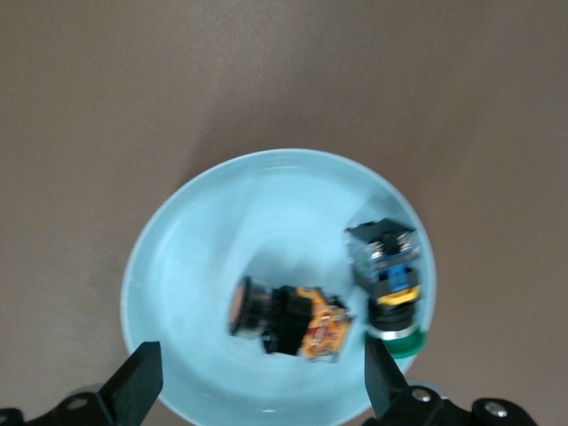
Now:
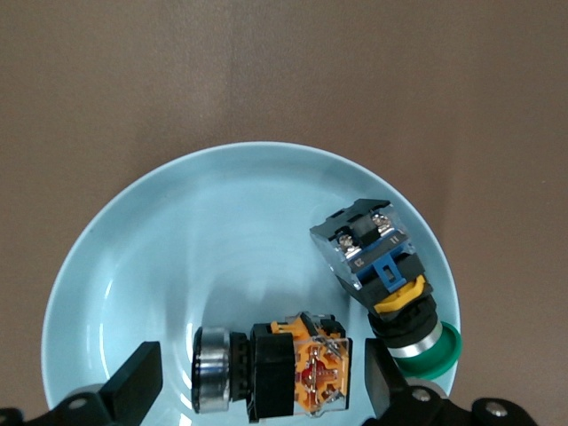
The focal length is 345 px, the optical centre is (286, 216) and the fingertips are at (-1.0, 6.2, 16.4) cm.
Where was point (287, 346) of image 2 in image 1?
[308, 307]
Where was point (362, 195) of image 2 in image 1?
[391, 214]
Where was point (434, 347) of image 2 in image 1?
[406, 338]
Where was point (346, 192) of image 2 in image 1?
[379, 208]
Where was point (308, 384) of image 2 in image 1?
[315, 338]
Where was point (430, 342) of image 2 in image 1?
[405, 333]
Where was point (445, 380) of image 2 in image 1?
[406, 362]
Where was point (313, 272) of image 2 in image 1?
[336, 259]
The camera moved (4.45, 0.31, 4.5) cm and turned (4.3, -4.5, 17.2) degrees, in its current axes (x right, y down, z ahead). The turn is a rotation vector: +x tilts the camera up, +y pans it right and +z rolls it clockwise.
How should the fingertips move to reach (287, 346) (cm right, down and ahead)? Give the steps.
In image 1: (308, 307)
Lens distortion: small
With the camera's turn undone = (308, 307) rotated by (-4.3, 4.5, -17.2) degrees = (367, 321)
Shift in x = 367 - 287 = 80 px
Pixels from centre = 367 - 286 = 81 px
Depth = (focal length × move right - pixels from centre × move ahead) / shift = (345 × 4.45 - 81 × 4.5) / 80 = (1535.25 - 364.5) / 80 = 1170.75 / 80 = 14.6 cm
Right of the camera = (x - centre x) × depth / focal length = (287 - 286) × 14.6 / 345 = 0.0 cm
Down from the camera = (y - centre y) × depth / focal length = (346 - 216) × 14.6 / 345 = 5.5 cm
From the fingertips = (right, down, depth) - fingertips = (0.0, 5.5, 14.6) - (-1.0, 6.2, 16.4) = (1.0, -0.7, -1.8) cm
Between the fingers? yes
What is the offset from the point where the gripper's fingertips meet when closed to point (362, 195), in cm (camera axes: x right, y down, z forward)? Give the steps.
In image 1: (391, 214)
Lens distortion: small
With the camera's turn undone = (391, 214) rotated by (-4.3, 4.5, -17.2) degrees = (419, 204)
Shift in x = 419 - 362 = 57 px
Pixels from centre = 419 - 286 = 133 px
Depth = (focal length × move right - pixels from centre × move ahead) / shift = (345 × 4.45 - 133 × 4.5) / 57 = (1535.25 - 598.5) / 57 = 936.75 / 57 = 16.4 cm
Right of the camera = (x - centre x) × depth / focal length = (362 - 286) × 16.4 / 345 = 3.6 cm
Down from the camera = (y - centre y) × depth / focal length = (195 - 216) × 16.4 / 345 = -1.0 cm
From the fingertips = (right, down, depth) - fingertips = (3.6, -1.0, 16.4) - (-1.0, 6.2, 16.4) = (4.6, -7.2, 0.0) cm
Between the fingers? no
